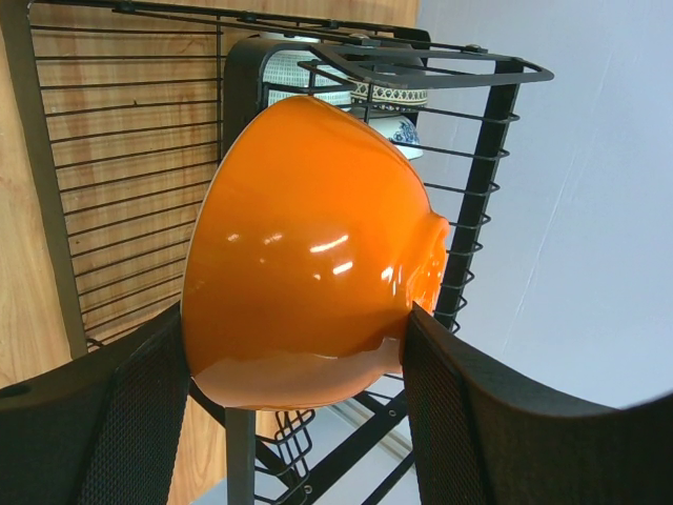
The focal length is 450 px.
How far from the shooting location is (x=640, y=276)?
51.7 centimetres

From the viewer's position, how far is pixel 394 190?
127 mm

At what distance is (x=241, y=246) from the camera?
0.110 m

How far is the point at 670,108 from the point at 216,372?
542 mm

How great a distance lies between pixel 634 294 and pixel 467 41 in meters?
0.358

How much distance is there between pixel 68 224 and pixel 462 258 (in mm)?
306

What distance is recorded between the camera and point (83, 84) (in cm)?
31.6

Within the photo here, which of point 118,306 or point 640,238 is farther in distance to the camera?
point 640,238

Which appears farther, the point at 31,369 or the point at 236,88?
the point at 31,369

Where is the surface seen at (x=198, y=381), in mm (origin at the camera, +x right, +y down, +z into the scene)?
(-25, 23, 81)

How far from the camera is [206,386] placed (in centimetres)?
7.8

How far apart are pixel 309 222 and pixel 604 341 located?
0.571m

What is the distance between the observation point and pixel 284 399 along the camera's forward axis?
124 millimetres

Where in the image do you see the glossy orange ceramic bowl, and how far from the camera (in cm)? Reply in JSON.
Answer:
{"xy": [311, 253], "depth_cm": 11.3}

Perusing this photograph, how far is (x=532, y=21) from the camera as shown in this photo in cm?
51.4

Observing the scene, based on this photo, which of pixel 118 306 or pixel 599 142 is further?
pixel 599 142

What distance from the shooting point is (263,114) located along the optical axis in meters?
0.123

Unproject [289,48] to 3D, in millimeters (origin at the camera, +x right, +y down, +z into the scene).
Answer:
(-15, -66, 145)
